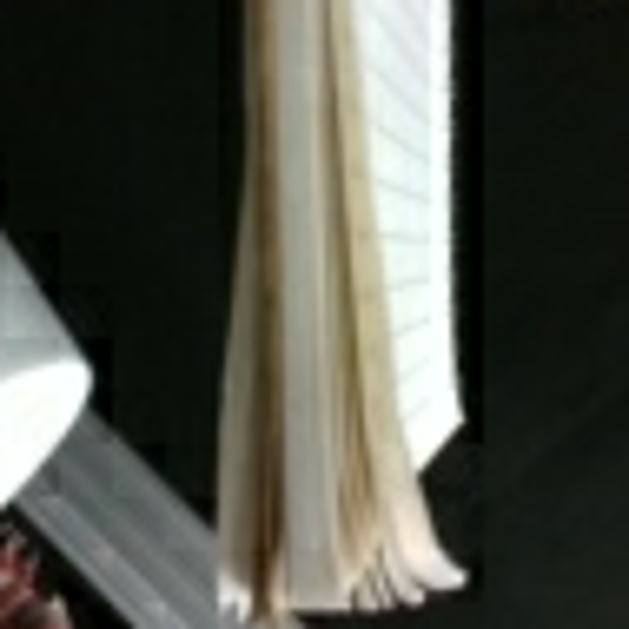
distance camera the book at pixel (334, 281)
(in centimeters) Answer: 10.8 cm
Is the point at (572, 367) or the point at (307, 254) the nearer one? Answer: the point at (307, 254)
What's the camera depth reading for the point at (566, 56)? (in centimeters) Answer: 49.7 cm
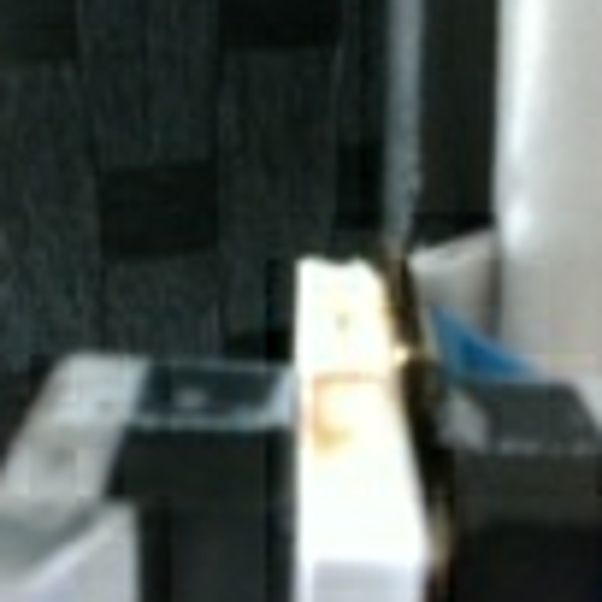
distance camera the point at (268, 315)
(in centimeters) Answer: 29.3 cm
What's the camera depth reading for the point at (250, 339)? (in centimeters) Answer: 29.4 cm
